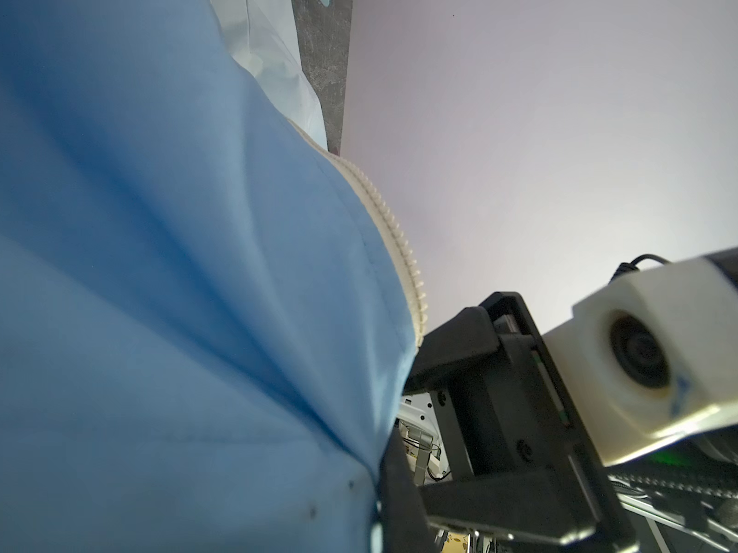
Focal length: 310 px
Input: Between the point at (702, 115) and the point at (458, 21), how far is it in cm?
Output: roughly 43.5 cm
Input: I want to know how far the point at (607, 497) is from the camera. I need it in cm.
Output: Depth: 9.0 cm.
Input: What is the distance between the point at (587, 34) and the point at (450, 426), measured point to point in cm?
Output: Around 68.9 cm.
